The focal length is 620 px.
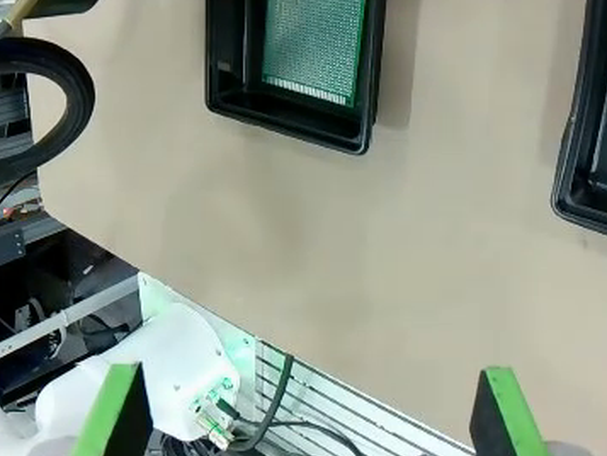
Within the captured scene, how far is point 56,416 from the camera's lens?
25.65 inches

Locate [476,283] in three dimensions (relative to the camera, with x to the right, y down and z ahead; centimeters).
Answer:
(10.9, 3.5, 37.2)

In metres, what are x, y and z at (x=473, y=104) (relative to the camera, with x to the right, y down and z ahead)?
(0.097, -0.070, 0.334)

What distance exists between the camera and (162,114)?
51.4 cm

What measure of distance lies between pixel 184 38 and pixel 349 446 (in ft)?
1.696

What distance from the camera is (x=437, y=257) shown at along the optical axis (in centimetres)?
38.6

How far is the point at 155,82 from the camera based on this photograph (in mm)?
508

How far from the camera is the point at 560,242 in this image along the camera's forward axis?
12.91 inches

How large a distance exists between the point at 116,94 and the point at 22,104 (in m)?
1.754

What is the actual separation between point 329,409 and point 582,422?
417 millimetres

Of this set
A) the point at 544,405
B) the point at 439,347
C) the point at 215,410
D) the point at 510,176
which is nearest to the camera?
the point at 510,176

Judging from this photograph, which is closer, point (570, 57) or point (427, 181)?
point (570, 57)

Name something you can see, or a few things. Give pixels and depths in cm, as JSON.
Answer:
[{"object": "BCB", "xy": [320, 5], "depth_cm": 37.6}]

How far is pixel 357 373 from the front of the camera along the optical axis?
0.467 meters

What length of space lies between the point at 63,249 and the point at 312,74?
2.363 meters

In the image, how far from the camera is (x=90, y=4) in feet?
0.973

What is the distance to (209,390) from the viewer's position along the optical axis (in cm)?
77.7

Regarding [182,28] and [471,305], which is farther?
[182,28]
